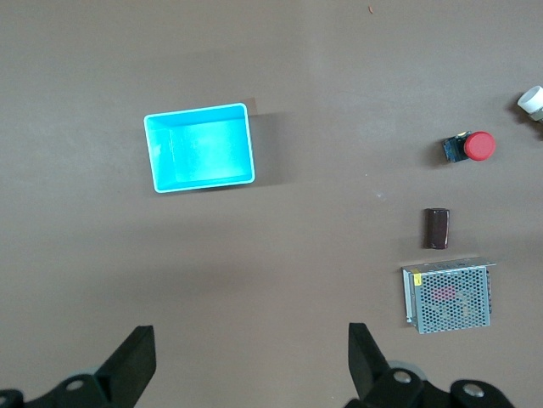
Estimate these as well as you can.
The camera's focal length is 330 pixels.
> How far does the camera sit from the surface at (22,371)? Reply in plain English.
The surface at (22,371) lies at roughly 59.4 cm from the camera.
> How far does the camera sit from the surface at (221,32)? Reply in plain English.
The surface at (221,32) lies at roughly 49.9 cm from the camera.
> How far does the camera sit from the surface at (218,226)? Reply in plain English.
The surface at (218,226) lies at roughly 54.1 cm from the camera.
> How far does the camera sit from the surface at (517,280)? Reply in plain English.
The surface at (517,280) lies at roughly 53.1 cm from the camera.
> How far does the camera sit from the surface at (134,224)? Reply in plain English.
The surface at (134,224) lies at roughly 54.6 cm from the camera.
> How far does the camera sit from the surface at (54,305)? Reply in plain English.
The surface at (54,305) lies at roughly 57.3 cm from the camera.
